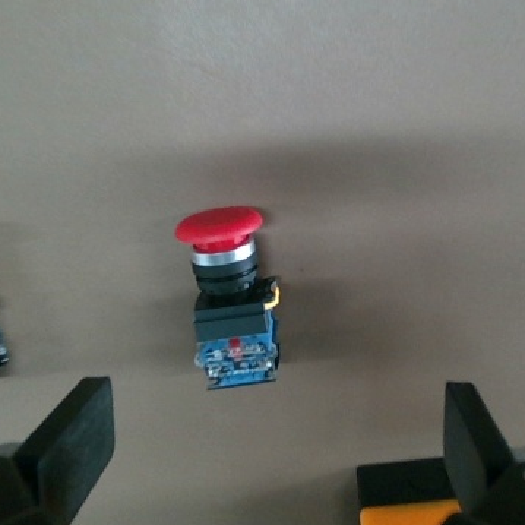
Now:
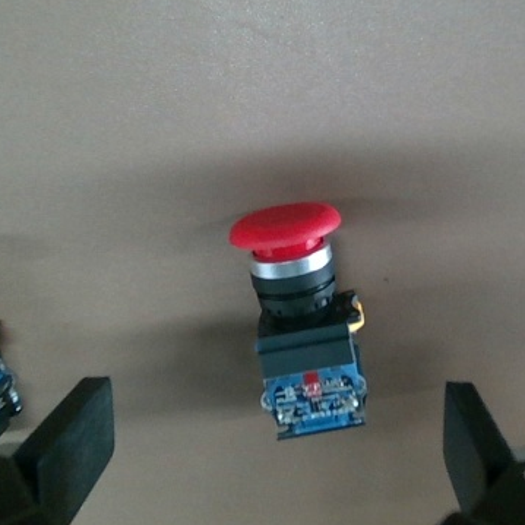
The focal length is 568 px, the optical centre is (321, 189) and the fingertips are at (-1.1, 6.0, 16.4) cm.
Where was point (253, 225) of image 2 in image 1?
[194, 225]
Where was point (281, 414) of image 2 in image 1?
[211, 370]
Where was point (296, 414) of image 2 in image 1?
[222, 370]
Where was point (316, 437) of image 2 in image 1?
[237, 389]
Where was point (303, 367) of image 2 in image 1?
[229, 334]
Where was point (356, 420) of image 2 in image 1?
[268, 377]
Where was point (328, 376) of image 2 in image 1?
[247, 342]
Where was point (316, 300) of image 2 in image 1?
[240, 283]
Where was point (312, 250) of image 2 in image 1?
[239, 245]
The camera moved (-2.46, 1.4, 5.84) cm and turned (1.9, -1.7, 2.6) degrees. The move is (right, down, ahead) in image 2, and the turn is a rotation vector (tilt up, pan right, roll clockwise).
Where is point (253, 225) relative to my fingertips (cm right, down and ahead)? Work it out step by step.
In image 1: (194, 225)
Lens distortion: small
Without the rotation = (194, 225) rotated by (-1.9, 1.7, -2.6) degrees = (213, 249)
Disparity in x = 213 - 253 = -40 px
Pixels from centre = 213 - 321 = -108 px
Depth = (focal length * move right - pixels from centre * move ahead) / disparity = (568 * (-2.46) - (-108) * 5.84) / (-40) = (-1397.28 - (-630.72)) / (-40) = -766.56 / (-40) = 19.2 cm
Right of the camera = (x - centre x) * depth / focal length = (253 - 321) * 19.2 / 568 = -2.3 cm
Down from the camera = (y - centre y) * depth / focal length = (225 - 189) * 19.2 / 568 = 1.2 cm
Offset = (right, down, depth) - fingertips = (-2.3, 1.2, 19.2) - (-1.1, 6.0, 16.4) = (-1.2, -4.8, 2.8) cm
Would the fingertips close on that exact spot? no
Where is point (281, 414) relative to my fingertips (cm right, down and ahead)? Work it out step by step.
In image 1: (211, 370)
Lens distortion: small
Without the rotation = (211, 370) rotated by (-1.9, 1.7, -2.6) degrees = (236, 394)
Disparity in x = 236 - 281 = -45 px
Pixels from centre = 236 - 321 = -85 px
Depth = (focal length * move right - pixels from centre * move ahead) / disparity = (568 * (-2.46) - (-85) * 5.84) / (-45) = (-1397.28 - (-496.4)) / (-45) = -900.88 / (-45) = 20.0 cm
Right of the camera = (x - centre x) * depth / focal length = (281 - 321) * 20.0 / 568 = -1.4 cm
Down from the camera = (y - centre y) * depth / focal length = (414 - 189) * 20.0 / 568 = 7.9 cm
Offset = (right, down, depth) - fingertips = (-1.4, 7.9, 20.0) - (-1.1, 6.0, 16.4) = (-0.3, 1.9, 3.6) cm
Would the fingertips close on that exact spot? no
